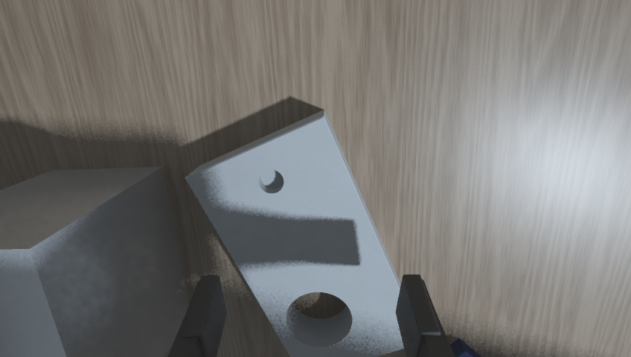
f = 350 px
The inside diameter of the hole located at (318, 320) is 3cm.
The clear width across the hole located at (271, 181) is 1cm.
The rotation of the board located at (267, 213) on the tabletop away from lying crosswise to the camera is 66 deg.
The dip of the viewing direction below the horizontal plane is 71 deg.
